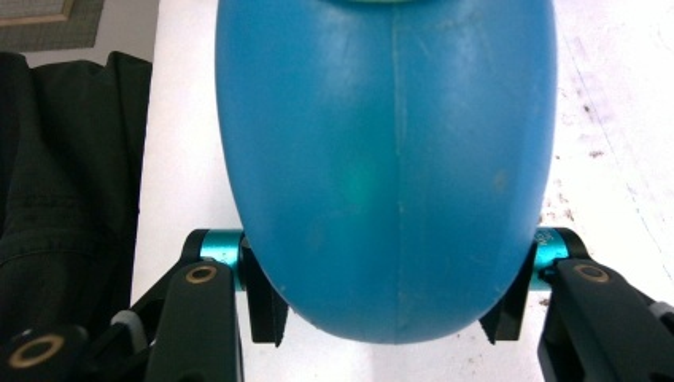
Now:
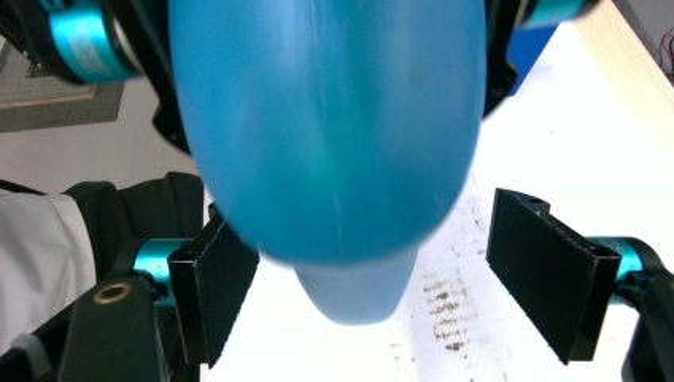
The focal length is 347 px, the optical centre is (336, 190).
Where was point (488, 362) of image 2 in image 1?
hidden
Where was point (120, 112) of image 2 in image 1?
[97, 37]
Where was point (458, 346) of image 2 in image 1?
hidden
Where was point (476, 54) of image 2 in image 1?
moved
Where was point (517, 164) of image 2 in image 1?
[653, 24]
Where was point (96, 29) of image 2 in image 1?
out of view
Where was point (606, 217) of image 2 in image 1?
out of view
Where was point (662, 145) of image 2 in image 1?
out of view
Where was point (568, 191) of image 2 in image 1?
out of view
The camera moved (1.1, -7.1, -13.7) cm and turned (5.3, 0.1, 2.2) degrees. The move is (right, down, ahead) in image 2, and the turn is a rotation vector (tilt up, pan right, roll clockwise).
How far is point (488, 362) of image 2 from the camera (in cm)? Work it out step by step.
In image 1: hidden, so can't triangulate
Estimated depth ≈ 30.8 cm
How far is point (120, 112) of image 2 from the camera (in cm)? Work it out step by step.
In image 1: (97, 37)
Lens distortion: small
Corrected for the turn = (97, 37) rotated by (-5.3, -0.1, -2.2) degrees = (99, 83)
Disparity in y = 83 − 112 = -29 px
Pixels from centre = 83 − 190 = -107 px
Depth = (focal length × move down − pixels from centre × move ahead) / disparity = (347 × (-7.1) − (-107) × (-13.7)) / (-29) = (-2463.7 − 1465.9) / (-29) = -3929.6 / (-29) = 135.5 cm
